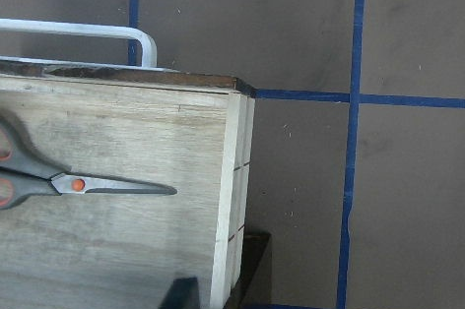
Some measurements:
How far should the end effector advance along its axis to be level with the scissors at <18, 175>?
about 22.0 cm

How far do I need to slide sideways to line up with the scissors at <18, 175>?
left by 25.2 cm

